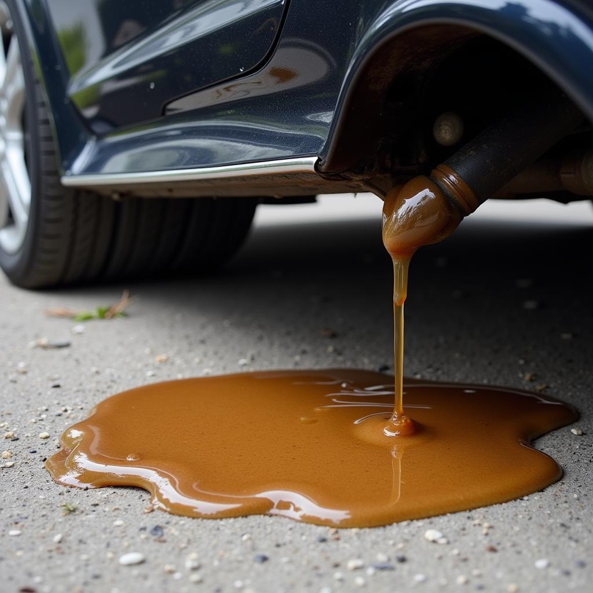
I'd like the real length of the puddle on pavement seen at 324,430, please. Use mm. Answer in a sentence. The object referred to as the puddle on pavement seen at 324,430 is roughly 764 mm long.
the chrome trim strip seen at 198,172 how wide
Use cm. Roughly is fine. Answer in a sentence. The chrome trim strip seen at 198,172 is approximately 2 cm in width.
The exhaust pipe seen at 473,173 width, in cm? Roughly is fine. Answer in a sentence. A grasp on the exhaust pipe seen at 473,173 requires a jaw opening of about 8 cm.
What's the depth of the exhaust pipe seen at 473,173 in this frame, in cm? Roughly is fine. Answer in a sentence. In camera coordinates, the exhaust pipe seen at 473,173 has a depth of 151 cm.
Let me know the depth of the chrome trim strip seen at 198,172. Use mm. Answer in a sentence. From the lens, the chrome trim strip seen at 198,172 is about 1823 mm away.
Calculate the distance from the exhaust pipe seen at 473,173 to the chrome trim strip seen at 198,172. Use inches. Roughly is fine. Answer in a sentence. The 3D distance between the exhaust pipe seen at 473,173 and the chrome trim strip seen at 198,172 comes to 20 in.
